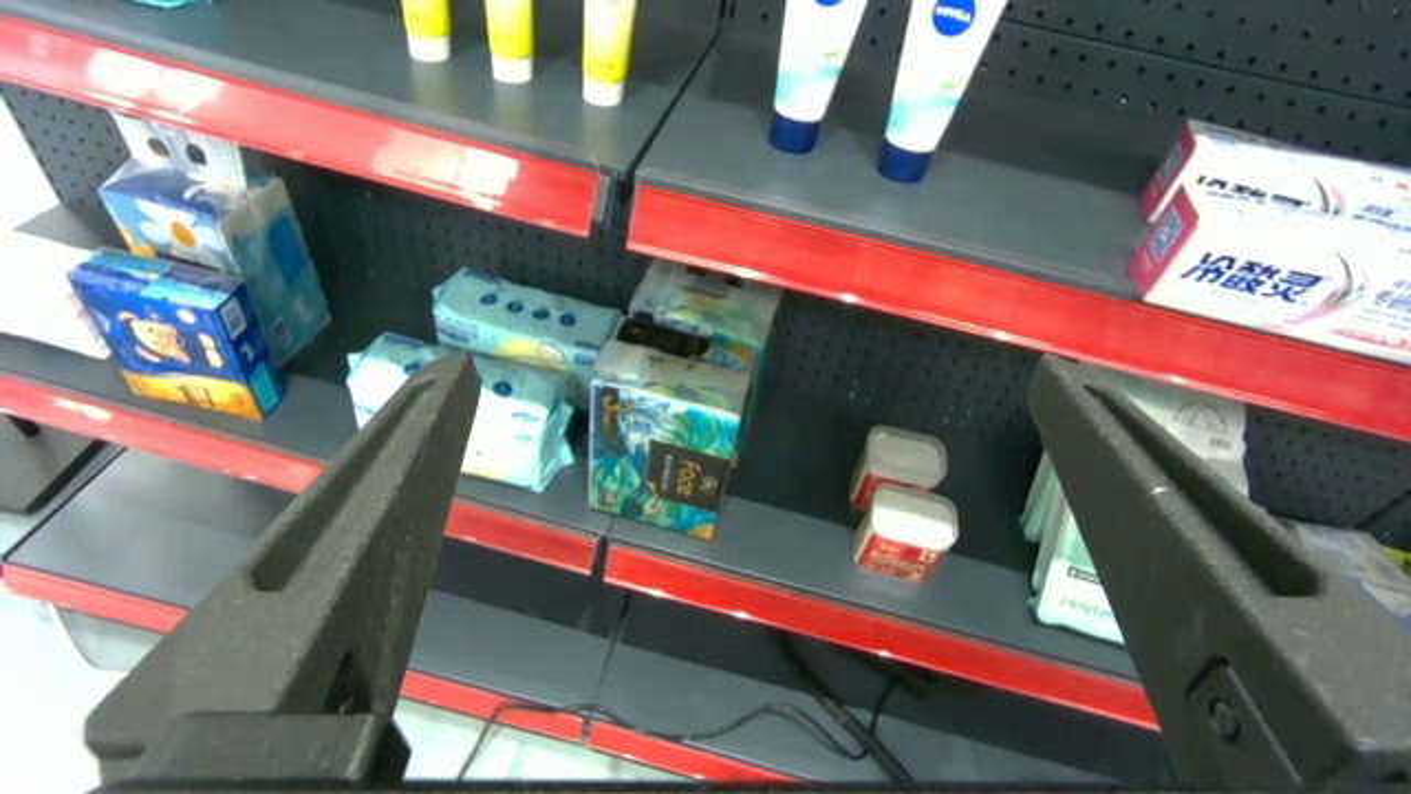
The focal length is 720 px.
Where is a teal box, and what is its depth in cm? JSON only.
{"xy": [669, 400], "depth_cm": 60.6}
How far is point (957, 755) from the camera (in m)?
1.01
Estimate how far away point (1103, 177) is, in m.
0.53
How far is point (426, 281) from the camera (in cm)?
90.2
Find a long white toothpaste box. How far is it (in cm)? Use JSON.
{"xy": [1295, 274], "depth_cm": 39.7}
